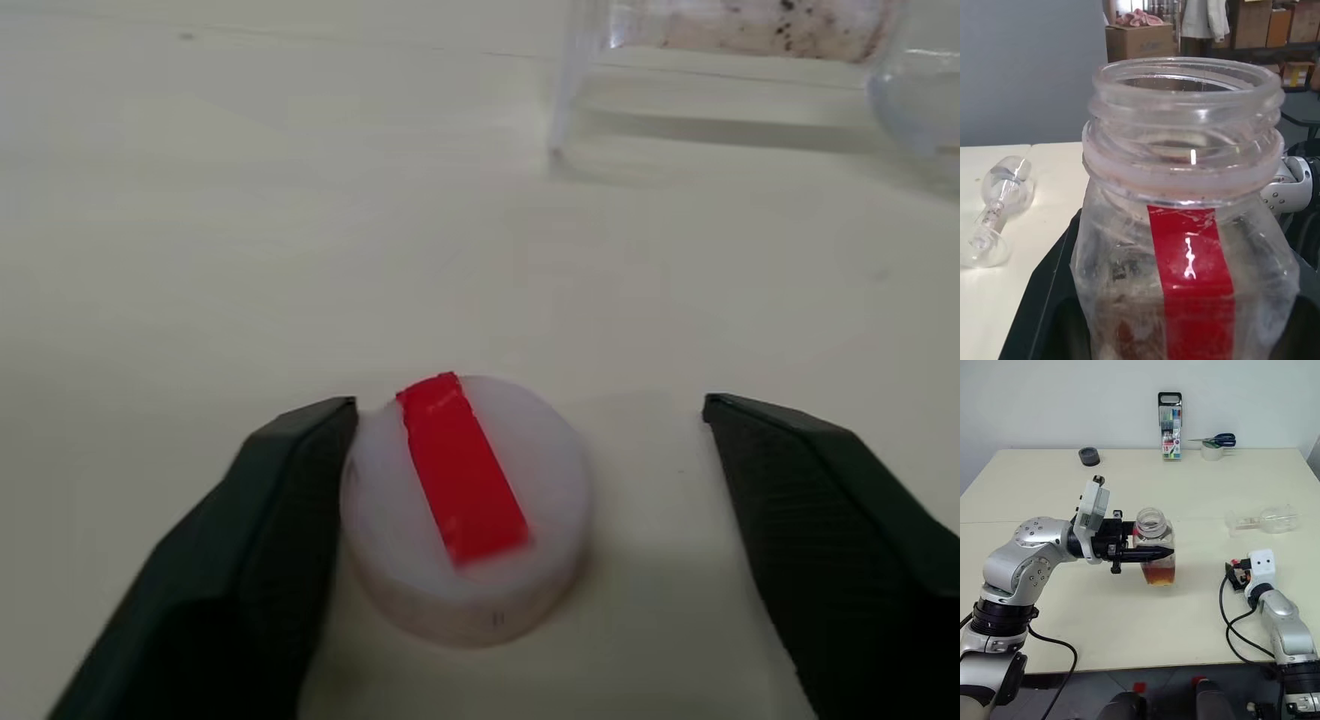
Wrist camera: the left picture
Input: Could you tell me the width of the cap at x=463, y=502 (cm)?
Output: 3.7
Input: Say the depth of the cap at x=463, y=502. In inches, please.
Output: 3.5
